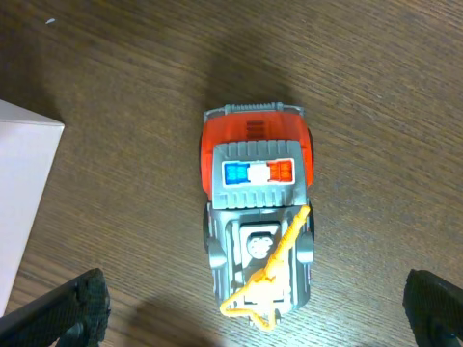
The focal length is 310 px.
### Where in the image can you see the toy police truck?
column 259, row 231

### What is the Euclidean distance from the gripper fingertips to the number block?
number block not visible

